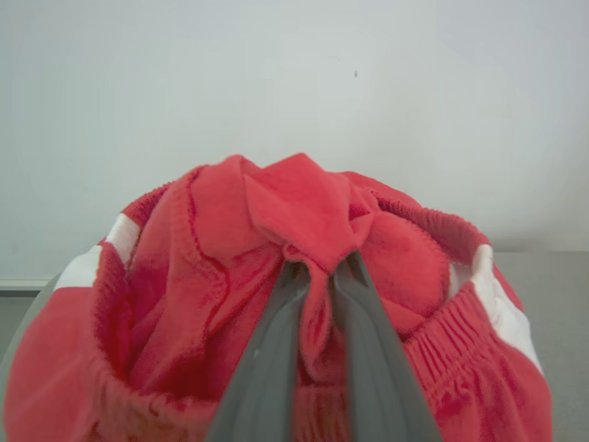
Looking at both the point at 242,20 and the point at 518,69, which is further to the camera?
the point at 518,69

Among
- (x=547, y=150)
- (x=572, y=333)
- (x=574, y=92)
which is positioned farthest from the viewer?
(x=547, y=150)

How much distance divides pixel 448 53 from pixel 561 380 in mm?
498

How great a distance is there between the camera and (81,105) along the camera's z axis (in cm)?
40.4

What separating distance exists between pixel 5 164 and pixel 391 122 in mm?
572

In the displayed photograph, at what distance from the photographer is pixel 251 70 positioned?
406 mm

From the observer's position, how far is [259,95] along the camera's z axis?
1.404 feet

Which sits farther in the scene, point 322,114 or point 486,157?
point 486,157

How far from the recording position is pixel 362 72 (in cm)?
42.6

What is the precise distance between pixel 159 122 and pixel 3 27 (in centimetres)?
18.1

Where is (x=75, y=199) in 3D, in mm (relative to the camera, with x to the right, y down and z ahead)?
(-346, -33, 493)

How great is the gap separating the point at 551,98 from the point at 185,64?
0.600 metres

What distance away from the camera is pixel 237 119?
17.58 inches

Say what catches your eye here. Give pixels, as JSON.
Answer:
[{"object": "red garment", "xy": [220, 269]}]

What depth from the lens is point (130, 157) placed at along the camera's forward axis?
1.510 ft

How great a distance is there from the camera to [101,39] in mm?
362

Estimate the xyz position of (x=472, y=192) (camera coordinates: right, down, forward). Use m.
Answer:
(0.386, -0.062, 0.614)

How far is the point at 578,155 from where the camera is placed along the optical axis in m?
0.546
